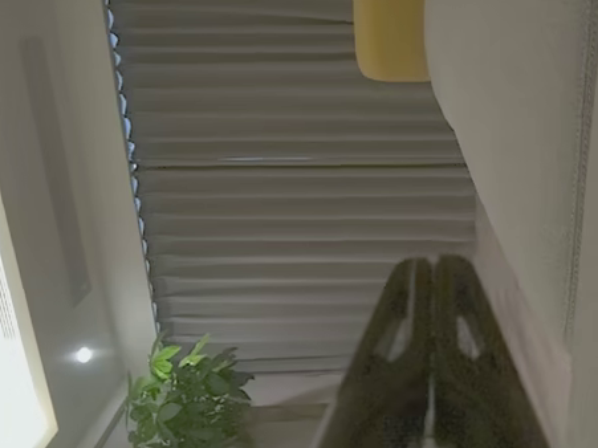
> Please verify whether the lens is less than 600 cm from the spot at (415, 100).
Yes
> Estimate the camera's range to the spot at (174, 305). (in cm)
I'd estimate 436.1 cm.
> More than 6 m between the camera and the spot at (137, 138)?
No
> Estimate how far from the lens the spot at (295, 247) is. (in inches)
Its depth is about 161.2 in.
